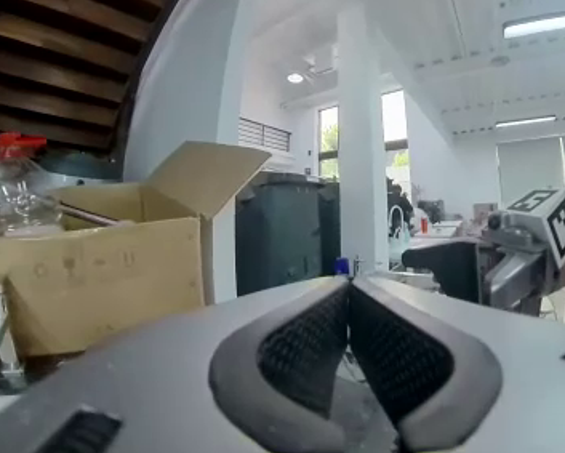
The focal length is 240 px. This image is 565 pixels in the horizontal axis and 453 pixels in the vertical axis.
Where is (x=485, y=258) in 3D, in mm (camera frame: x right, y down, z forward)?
(249, 56, 244)

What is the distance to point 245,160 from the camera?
71.3cm

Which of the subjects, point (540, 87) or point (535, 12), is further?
point (540, 87)

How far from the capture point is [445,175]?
4525 millimetres

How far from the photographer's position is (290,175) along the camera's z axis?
1208 millimetres

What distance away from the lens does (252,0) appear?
0.86m

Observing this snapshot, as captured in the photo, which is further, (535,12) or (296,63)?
(296,63)

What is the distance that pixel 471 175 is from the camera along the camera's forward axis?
164.17 inches

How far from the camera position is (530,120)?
2652mm

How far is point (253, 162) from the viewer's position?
694mm

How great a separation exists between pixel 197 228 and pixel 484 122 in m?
5.13

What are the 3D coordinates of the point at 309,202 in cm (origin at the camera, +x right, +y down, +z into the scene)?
(15.3, -13.5, 139.2)

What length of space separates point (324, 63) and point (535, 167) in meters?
5.07

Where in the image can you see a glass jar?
(8,194)

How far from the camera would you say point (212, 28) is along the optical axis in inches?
38.91

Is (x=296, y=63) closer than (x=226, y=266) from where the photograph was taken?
No

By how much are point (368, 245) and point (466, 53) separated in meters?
2.72

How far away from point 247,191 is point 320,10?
255.2 cm
